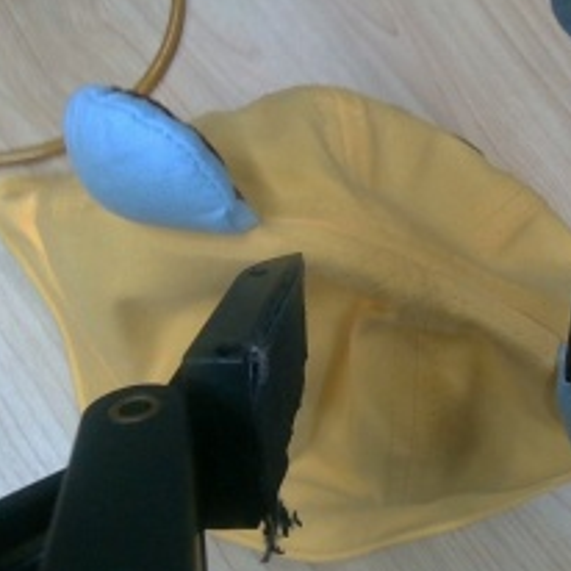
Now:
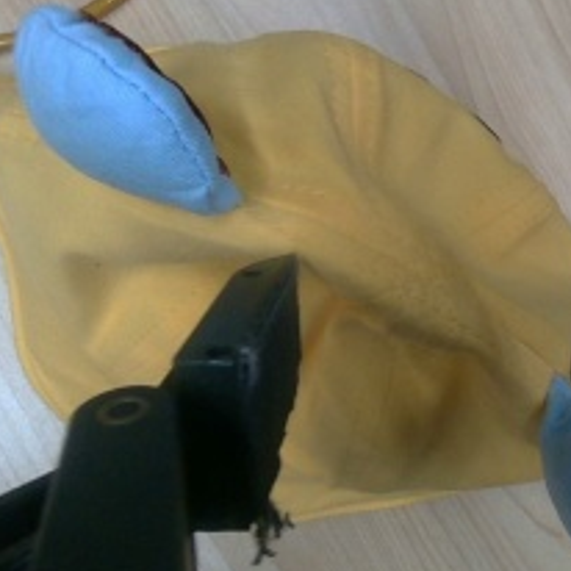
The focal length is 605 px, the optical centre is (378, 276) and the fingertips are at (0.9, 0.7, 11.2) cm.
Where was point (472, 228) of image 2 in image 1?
[468, 226]
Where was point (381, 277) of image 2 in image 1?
[383, 267]
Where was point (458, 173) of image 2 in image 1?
[450, 184]
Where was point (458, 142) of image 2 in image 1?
[445, 158]
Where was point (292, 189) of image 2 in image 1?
[299, 208]
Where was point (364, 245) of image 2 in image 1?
[365, 242]
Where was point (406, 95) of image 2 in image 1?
[390, 123]
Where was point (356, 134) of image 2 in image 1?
[349, 157]
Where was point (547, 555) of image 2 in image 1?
out of view
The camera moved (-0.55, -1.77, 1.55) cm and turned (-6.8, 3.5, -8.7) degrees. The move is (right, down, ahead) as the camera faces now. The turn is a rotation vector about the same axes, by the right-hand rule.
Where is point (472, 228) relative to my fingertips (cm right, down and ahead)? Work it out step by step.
Match in image 1: (468, 226)
Lens distortion: small
Without the rotation = (468, 226) rotated by (6.8, -3.5, 8.7) degrees = (444, 165)
Shift in y = 165 - 228 = -63 px
Pixels from centre = 165 - 276 = -111 px
Depth = (focal length * move down - pixels from centre * move ahead) / shift = (605 * (-1.77) - (-111) * 1.55) / (-63) = (-1070.85 - (-172.05)) / (-63) = -898.8 / (-63) = 14.3 cm
Right of the camera = (x - centre x) * depth / focal length = (472 - 378) * 14.3 / 605 = 2.2 cm
Down from the camera = (y - centre y) * depth / focal length = (228 - 276) * 14.3 / 605 = -1.1 cm
From the fingertips = (right, down, depth) - fingertips = (2.2, -1.1, 14.3) - (0.9, 0.7, 11.2) = (1.3, -1.8, 3.1) cm
If I closed now, would that point be between the fingertips? no
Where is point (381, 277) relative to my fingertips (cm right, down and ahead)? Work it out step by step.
Match in image 1: (383, 267)
Lens distortion: small
Without the rotation = (383, 267) rotated by (6.8, -3.5, 8.7) degrees = (353, 193)
Shift in y = 193 - 277 = -84 px
Pixels from centre = 193 - 276 = -83 px
Depth = (focal length * move down - pixels from centre * move ahead) / shift = (605 * (-1.77) - (-83) * 1.55) / (-84) = (-1070.85 - (-128.65)) / (-84) = -942.2 / (-84) = 11.2 cm
Right of the camera = (x - centre x) * depth / focal length = (381 - 378) * 11.2 / 605 = 0.1 cm
Down from the camera = (y - centre y) * depth / focal length = (277 - 276) * 11.2 / 605 = 0.0 cm
From the fingertips = (right, down, depth) - fingertips = (0.1, 0.0, 11.2) - (0.9, 0.7, 11.2) = (-0.8, -0.7, 0.0) cm
If I closed now, would that point be between the fingertips? yes
